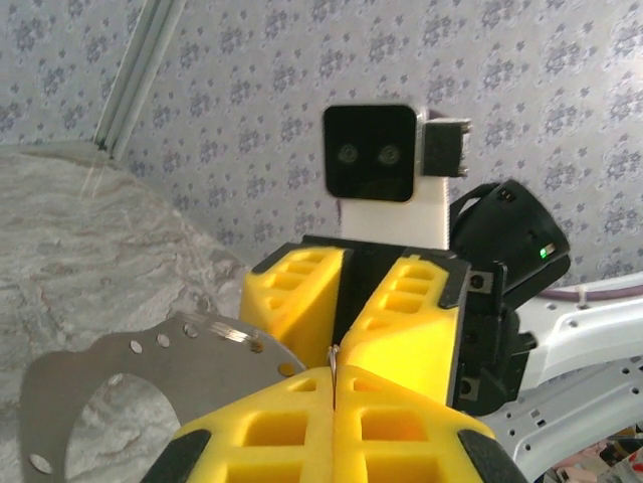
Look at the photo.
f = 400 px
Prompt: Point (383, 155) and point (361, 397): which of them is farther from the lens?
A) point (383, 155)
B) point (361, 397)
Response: A

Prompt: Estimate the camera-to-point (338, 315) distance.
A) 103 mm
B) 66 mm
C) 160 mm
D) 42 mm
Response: C

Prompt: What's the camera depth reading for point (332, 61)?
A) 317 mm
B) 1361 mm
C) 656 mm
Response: C

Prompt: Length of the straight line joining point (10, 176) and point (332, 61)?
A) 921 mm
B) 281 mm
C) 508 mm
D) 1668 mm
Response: C

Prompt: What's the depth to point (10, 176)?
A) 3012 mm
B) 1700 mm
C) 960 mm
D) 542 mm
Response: D

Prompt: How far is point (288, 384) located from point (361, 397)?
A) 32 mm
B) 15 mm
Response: B

